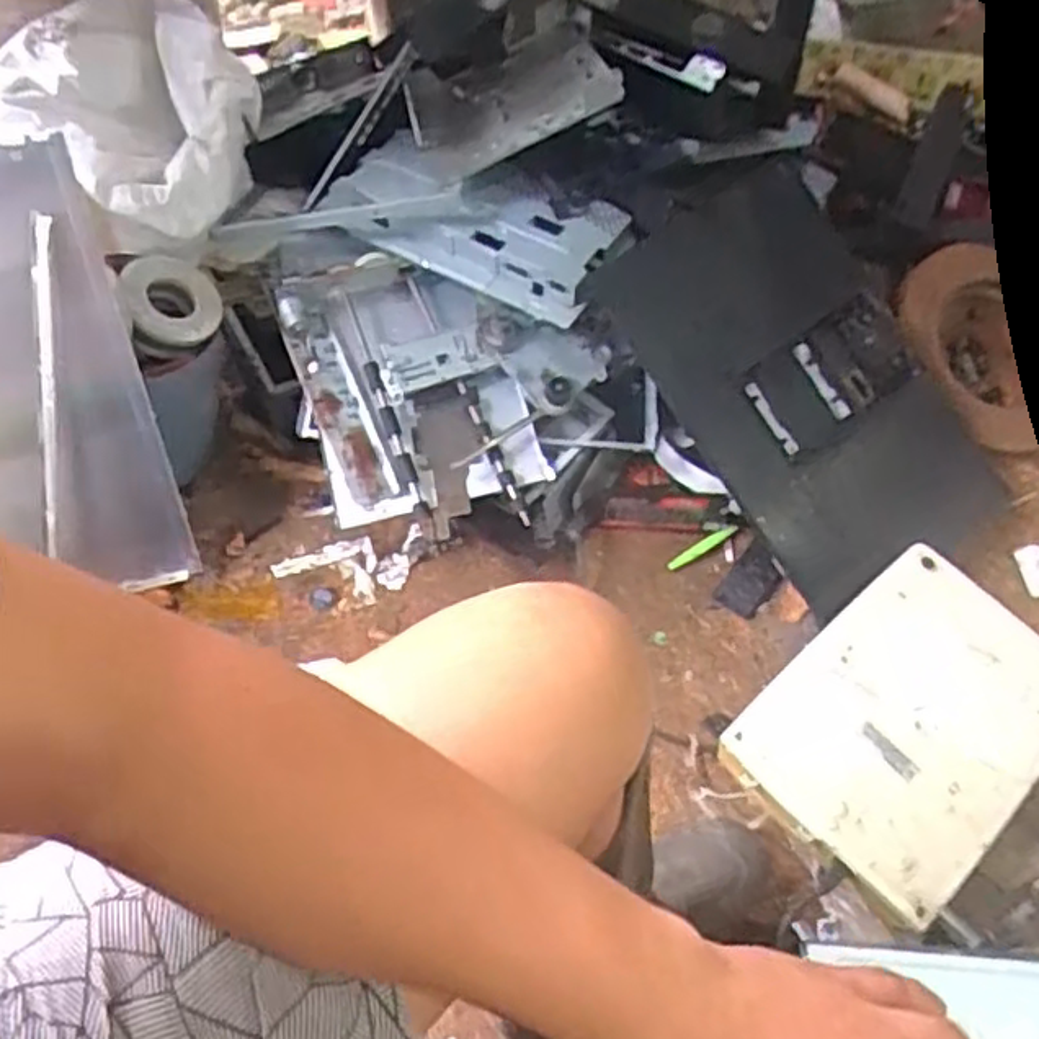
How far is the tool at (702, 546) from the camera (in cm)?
101.1
